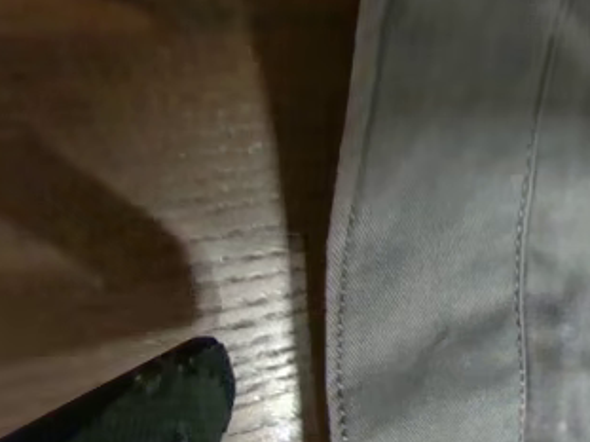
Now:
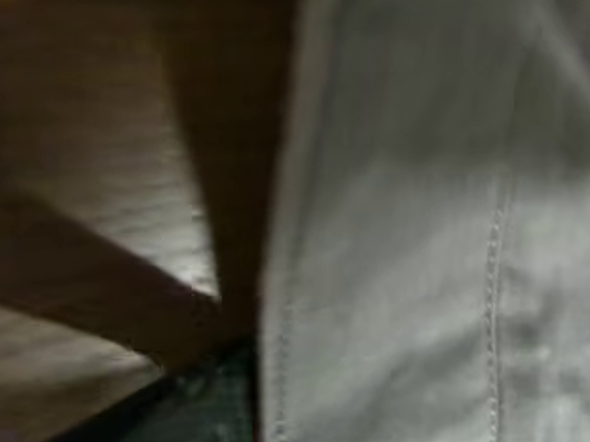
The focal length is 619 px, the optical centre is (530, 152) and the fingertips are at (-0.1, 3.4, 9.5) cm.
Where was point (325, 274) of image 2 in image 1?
[377, 241]
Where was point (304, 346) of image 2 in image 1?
[359, 304]
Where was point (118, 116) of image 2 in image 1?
[220, 123]
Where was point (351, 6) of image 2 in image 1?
[393, 24]
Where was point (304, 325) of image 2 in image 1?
[359, 285]
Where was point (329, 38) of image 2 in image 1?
[375, 48]
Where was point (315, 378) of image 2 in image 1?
[369, 334]
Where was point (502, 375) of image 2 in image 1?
[530, 349]
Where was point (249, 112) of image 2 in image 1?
[323, 118]
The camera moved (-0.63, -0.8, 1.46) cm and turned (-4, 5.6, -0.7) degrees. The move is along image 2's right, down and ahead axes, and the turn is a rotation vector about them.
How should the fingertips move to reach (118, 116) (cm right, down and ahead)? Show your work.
In image 1: (220, 123)
Lens distortion: small
With the camera's turn undone = (220, 123) rotated by (4, -5.6, 0.7) degrees = (139, 72)
Parallax in y = 72 - 116 = -44 px
Pixels from centre = 72 - 152 = -80 px
Depth = (focal length * move down - pixels from centre * move ahead) / parallax = (619 * (-0.8) - (-80) * 1.46) / (-44) = (-495.2 - (-116.8)) / (-44) = -378.4 / (-44) = 8.6 cm
Right of the camera = (x - centre x) * depth / focal length = (118 - 530) * 8.6 / 619 = -5.7 cm
Down from the camera = (y - centre y) * depth / focal length = (116 - 152) * 8.6 / 619 = -0.5 cm
Offset = (right, down, depth) - fingertips = (-5.7, -0.5, 8.6) - (-0.1, 3.4, 9.5) = (-5.6, -3.9, -0.9) cm
Between the fingers? no
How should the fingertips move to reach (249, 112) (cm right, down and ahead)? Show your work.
In image 1: (323, 118)
Lens distortion: small
With the camera's turn undone = (323, 118) rotated by (4, -5.6, 0.7) degrees = (252, 69)
Parallax in y = 69 - 112 = -43 px
Pixels from centre = 69 - 152 = -83 px
Depth = (focal length * move down - pixels from centre * move ahead) / parallax = (619 * (-0.8) - (-83) * 1.46) / (-43) = (-495.2 - (-121.18)) / (-43) = -374.02 / (-43) = 8.7 cm
Right of the camera = (x - centre x) * depth / focal length = (249 - 530) * 8.7 / 619 = -3.9 cm
Down from the camera = (y - centre y) * depth / focal length = (112 - 152) * 8.7 / 619 = -0.6 cm
Offset = (right, down, depth) - fingertips = (-3.9, -0.6, 8.7) - (-0.1, 3.4, 9.5) = (-3.8, -4.0, -0.8) cm
Between the fingers? no
